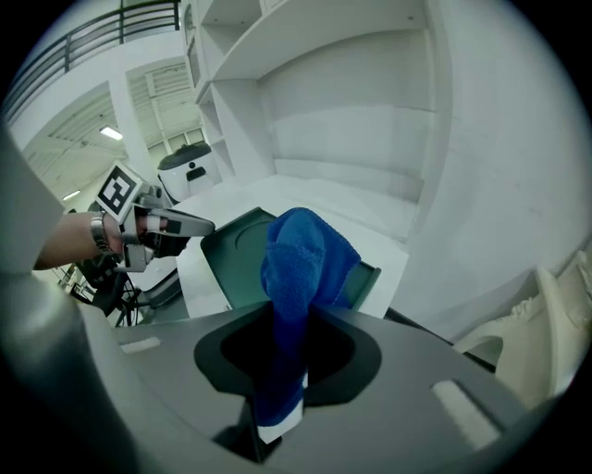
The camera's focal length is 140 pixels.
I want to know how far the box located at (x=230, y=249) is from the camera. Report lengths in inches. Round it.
8
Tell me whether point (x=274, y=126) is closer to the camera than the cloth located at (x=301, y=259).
no
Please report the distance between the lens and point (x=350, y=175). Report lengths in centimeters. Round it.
46
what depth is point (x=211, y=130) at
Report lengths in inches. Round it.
25
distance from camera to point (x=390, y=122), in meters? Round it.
0.29
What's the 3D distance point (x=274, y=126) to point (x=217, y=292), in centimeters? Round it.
76
